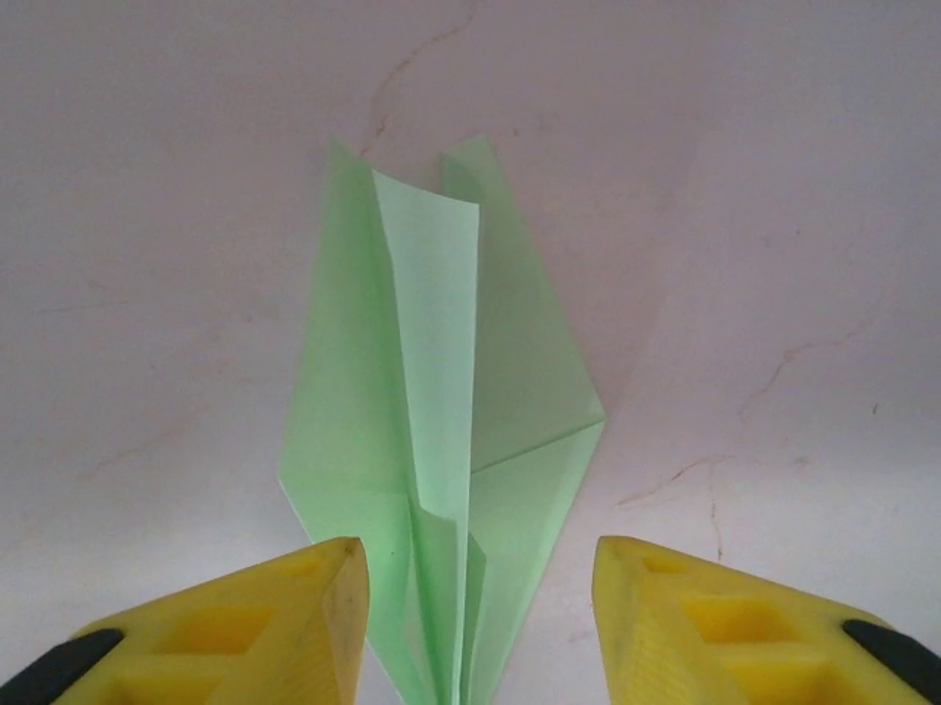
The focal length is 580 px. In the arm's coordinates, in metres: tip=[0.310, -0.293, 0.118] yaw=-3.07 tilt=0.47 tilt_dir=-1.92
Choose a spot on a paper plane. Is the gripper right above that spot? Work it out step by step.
Paper plane: at (441, 426)
Spot straight below the gripper: (420, 452)
Offset right in the image ≈ 0.008 m
Offset up in the image ≈ 0.007 m
Image right, in the arm's axes = (cos(yaw), sin(yaw)) = (cos(-3.07), sin(-3.07)) = (-0.997, -0.072)
Image up, in the arm's axes = (-sin(yaw), cos(yaw)) = (0.072, -0.997)
Move = offset right × image right + offset up × image up = 0.008 × (-0.997, -0.072) + 0.007 × (0.072, -0.997) = (-0.007, -0.008) m
Goal = tip + move = (0.310, -0.293) + (-0.007, -0.008) = (0.303, -0.301) m
Length of the move = √((-0.007)² + (-0.008)²) = 0.011 m
Lined up (within 0.02 m)? 0.011 < 0.02, so yes
